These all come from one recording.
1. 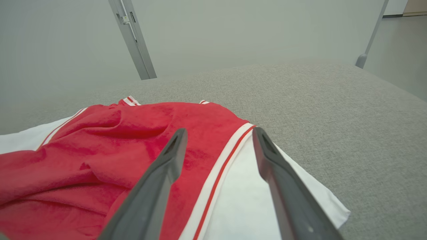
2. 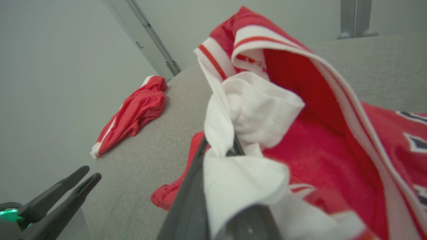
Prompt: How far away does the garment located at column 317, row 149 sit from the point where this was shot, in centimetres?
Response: ~14.6 centimeters

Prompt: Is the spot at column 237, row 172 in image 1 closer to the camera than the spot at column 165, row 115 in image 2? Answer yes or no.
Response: yes

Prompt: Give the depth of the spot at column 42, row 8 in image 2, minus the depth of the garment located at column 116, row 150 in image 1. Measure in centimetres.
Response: 39.1 centimeters

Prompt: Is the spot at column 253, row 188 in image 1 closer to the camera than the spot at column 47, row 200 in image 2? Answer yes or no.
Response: yes

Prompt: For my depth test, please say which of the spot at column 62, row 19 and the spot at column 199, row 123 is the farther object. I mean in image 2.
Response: the spot at column 62, row 19

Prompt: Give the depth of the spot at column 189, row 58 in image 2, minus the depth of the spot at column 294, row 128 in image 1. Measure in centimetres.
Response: 81.9 centimeters

